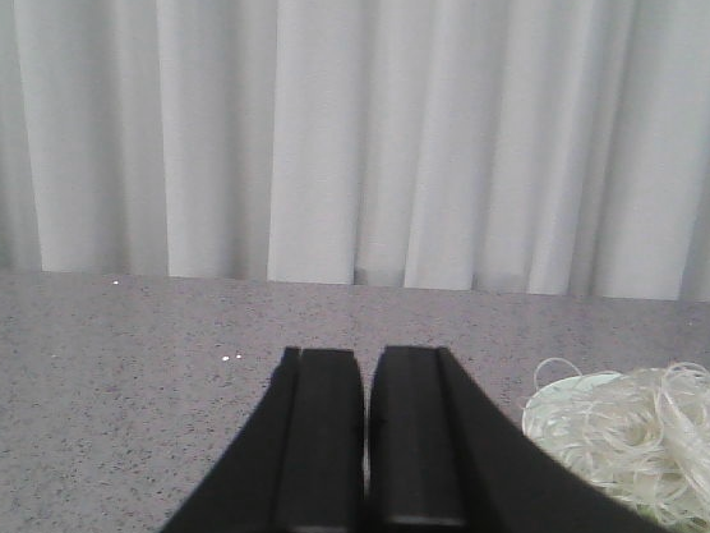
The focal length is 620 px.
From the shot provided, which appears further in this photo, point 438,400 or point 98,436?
point 98,436

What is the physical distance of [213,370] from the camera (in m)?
0.551

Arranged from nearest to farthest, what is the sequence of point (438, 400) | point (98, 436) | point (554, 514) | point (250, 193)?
point (554, 514) < point (438, 400) < point (98, 436) < point (250, 193)

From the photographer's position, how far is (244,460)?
0.080 meters

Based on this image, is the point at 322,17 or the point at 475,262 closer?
the point at 322,17

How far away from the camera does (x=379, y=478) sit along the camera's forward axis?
8.4 cm

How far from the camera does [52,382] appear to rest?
528mm

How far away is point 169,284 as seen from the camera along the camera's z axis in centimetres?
72.7

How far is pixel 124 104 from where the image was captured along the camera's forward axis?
0.703 m

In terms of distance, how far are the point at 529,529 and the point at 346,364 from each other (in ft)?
0.163

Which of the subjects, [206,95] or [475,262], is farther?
[475,262]

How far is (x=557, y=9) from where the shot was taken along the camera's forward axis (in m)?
0.641

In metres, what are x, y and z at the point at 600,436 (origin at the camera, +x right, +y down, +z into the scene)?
(0.154, 0.106, 0.396)

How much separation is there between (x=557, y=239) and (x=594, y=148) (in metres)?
0.109

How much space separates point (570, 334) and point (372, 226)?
0.255 metres

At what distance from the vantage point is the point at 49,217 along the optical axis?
0.726 metres

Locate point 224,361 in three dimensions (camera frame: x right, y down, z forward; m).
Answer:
(-0.117, 0.084, 0.568)

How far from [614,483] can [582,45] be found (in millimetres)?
447

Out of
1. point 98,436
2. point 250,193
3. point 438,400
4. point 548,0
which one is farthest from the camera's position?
point 250,193

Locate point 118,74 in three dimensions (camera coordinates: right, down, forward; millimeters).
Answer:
(-260, -210, 692)

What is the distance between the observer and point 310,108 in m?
0.668

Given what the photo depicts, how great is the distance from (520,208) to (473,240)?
0.066 metres

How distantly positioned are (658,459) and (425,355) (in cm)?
31.6
